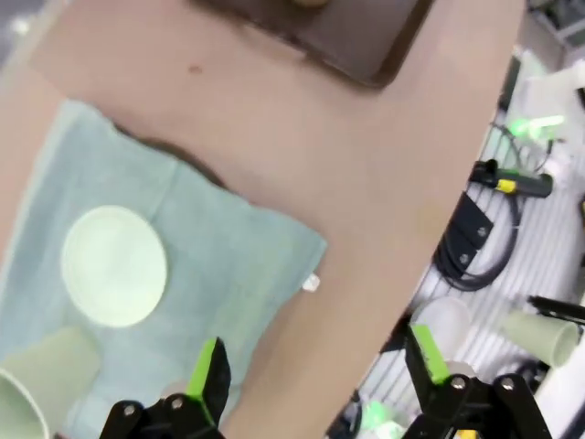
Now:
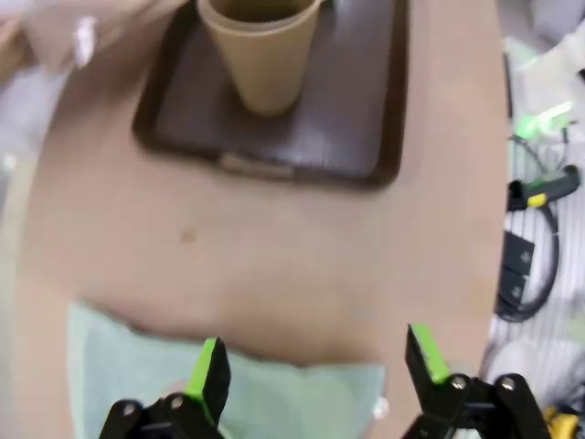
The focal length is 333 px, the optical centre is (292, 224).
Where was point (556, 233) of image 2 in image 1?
[516, 226]
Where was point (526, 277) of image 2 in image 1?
[477, 251]
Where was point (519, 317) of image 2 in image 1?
[461, 286]
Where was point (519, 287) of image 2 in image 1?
[468, 256]
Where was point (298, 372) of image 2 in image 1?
[251, 208]
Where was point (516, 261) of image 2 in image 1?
[473, 231]
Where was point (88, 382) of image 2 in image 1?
[50, 174]
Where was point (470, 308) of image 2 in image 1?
[420, 226]
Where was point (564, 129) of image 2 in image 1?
[550, 141]
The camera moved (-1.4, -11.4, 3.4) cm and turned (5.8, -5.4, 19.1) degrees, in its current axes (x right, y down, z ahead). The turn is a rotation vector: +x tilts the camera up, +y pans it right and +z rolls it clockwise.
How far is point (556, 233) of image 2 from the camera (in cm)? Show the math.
Same point in image 1: (516, 226)
Lens distortion: too large to triangulate
Depth by eye ≈ 48.8 cm
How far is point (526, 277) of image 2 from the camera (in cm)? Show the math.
Same point in image 1: (477, 251)
Lens distortion: too large to triangulate
Depth by eye ≈ 47.3 cm
